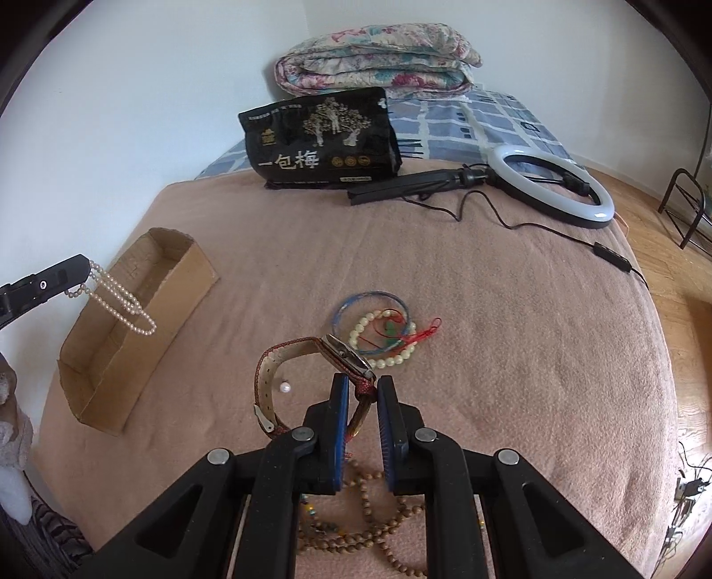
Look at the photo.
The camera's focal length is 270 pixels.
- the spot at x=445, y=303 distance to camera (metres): 0.253
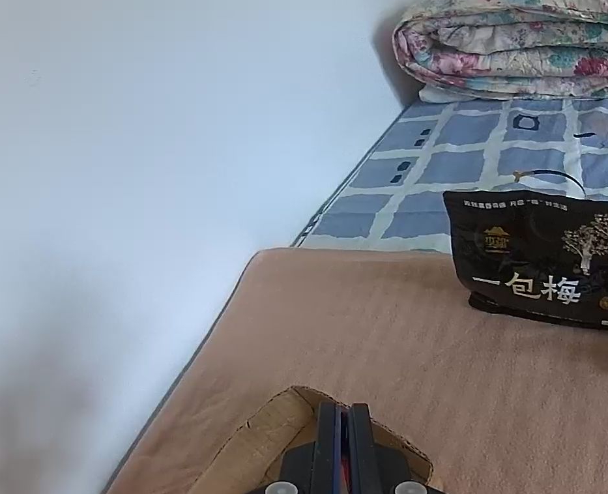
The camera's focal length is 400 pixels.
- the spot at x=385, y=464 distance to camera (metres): 0.085
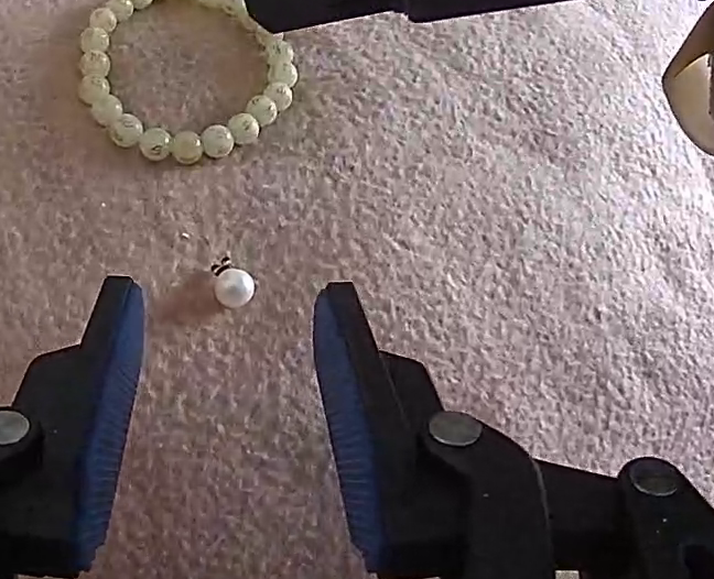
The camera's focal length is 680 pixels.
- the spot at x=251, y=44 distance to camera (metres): 0.177
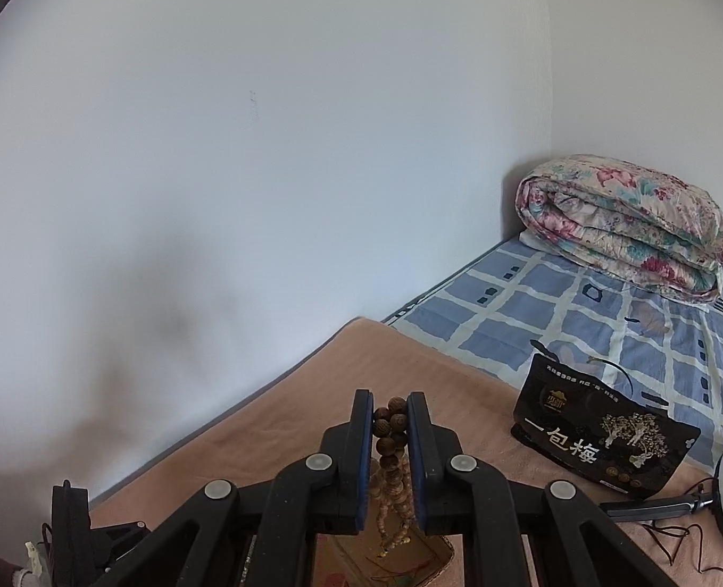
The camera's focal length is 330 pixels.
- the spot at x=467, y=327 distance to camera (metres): 0.633
